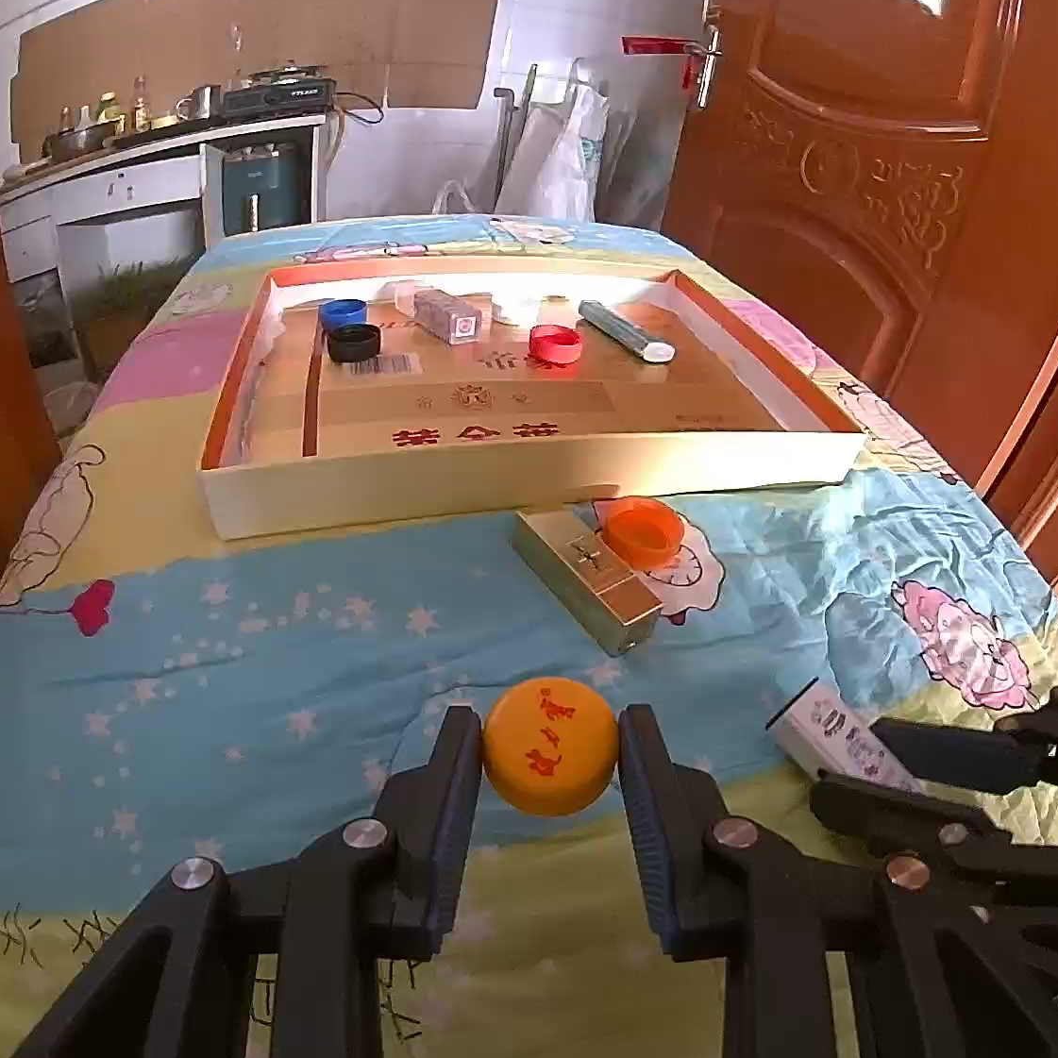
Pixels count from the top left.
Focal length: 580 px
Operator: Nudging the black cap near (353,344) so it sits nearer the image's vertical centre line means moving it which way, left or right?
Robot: Right
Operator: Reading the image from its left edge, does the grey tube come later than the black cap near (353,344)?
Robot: Yes
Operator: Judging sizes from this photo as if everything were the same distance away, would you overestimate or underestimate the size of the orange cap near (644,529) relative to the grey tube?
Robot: Overestimate
